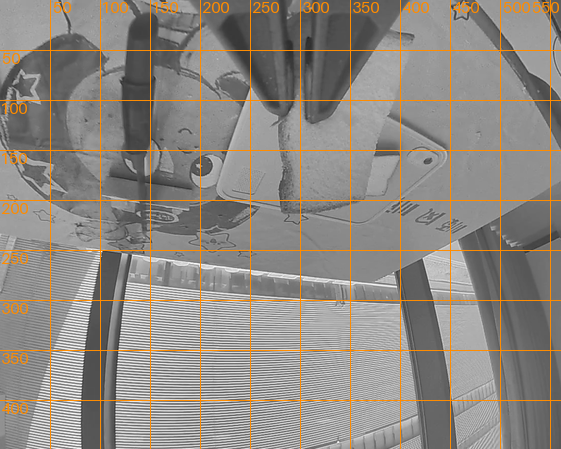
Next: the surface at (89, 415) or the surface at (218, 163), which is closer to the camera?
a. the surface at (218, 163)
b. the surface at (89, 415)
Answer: a
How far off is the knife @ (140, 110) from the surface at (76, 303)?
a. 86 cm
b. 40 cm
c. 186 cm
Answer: a
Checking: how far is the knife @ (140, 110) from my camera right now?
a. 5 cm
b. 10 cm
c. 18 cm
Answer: c
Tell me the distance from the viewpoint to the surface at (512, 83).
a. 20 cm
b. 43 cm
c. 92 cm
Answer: a
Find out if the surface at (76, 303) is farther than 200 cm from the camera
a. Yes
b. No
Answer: b
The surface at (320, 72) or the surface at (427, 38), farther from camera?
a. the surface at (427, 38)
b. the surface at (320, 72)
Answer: a
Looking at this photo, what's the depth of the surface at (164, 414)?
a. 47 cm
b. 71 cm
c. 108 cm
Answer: b
